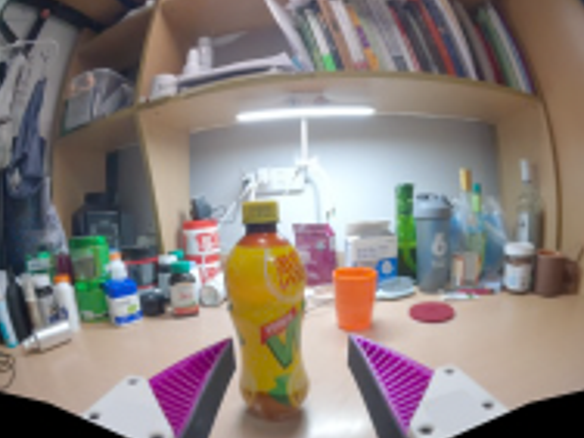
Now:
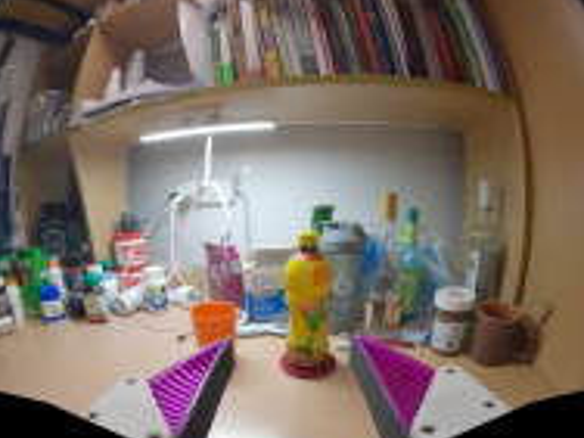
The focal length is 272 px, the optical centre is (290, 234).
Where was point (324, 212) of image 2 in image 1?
[407, 189]
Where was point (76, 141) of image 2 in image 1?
[145, 120]
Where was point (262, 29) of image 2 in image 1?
[357, 28]
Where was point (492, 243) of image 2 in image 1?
[535, 207]
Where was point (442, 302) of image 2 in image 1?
[513, 251]
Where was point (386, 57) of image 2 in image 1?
[456, 63]
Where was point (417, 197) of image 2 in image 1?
hidden
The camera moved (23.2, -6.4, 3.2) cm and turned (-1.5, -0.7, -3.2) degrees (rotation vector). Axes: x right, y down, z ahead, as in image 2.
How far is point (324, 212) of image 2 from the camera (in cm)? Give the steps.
Same point in image 1: (407, 189)
Lens distortion: too large to triangulate
Depth by eye ≈ 58.7 cm
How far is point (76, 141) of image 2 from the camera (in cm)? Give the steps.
Same point in image 1: (145, 120)
Lens distortion: too large to triangulate
Depth by eye ≈ 49.8 cm
